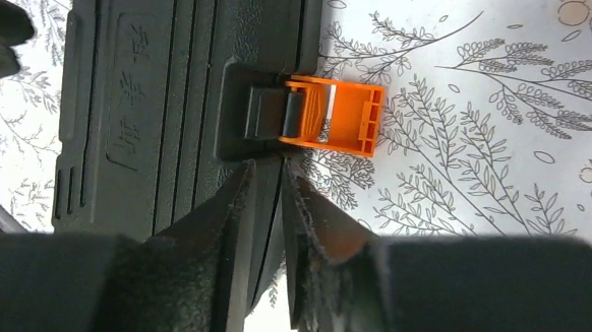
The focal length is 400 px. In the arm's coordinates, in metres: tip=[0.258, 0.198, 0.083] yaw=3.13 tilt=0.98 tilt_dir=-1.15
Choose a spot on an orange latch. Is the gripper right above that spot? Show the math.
Orange latch: pixel (358, 102)
Where the gripper would land: (334, 153)
Offset right in the picture ≈ 0.010 m
Offset up in the picture ≈ 0.026 m
Picture right, in the arm's axes = (cos(yaw), sin(yaw)) = (cos(3.13), sin(3.13)) = (-1.000, 0.012)
Picture up, in the arm's axes = (-sin(yaw), cos(yaw)) = (-0.012, -1.000)
Move = offset right × picture right + offset up × picture up = 0.010 × (-1.000, 0.012) + 0.026 × (-0.012, -1.000) = (-0.010, -0.026) m
New position = tip + move = (0.258, 0.198) + (-0.010, -0.026) = (0.248, 0.172) m
Distance to move = √((-0.010)² + (-0.026)²) = 0.028 m
Lined up (within 0.02 m)? 0.028 ≥ 0.02, so no
